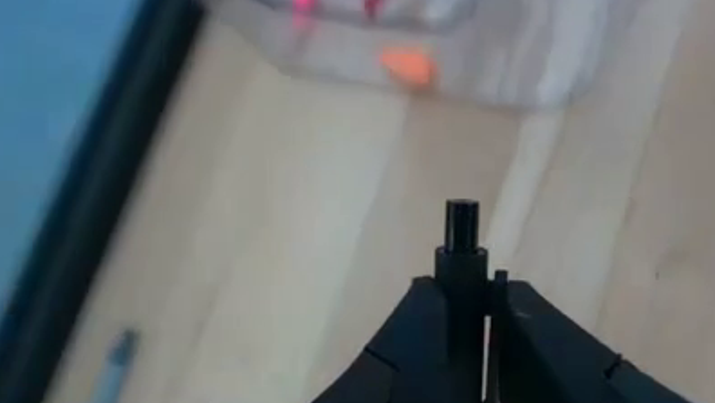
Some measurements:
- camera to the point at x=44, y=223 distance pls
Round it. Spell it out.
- Ten inches
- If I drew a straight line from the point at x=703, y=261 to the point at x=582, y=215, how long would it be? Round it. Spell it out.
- Two inches
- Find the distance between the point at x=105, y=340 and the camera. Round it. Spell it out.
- Ten inches
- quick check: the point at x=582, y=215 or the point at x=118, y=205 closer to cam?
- The point at x=582, y=215
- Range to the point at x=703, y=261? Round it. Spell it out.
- Eight inches
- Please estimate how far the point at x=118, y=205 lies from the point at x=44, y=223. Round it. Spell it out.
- One inch
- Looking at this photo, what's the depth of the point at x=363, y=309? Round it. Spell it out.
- Nine inches
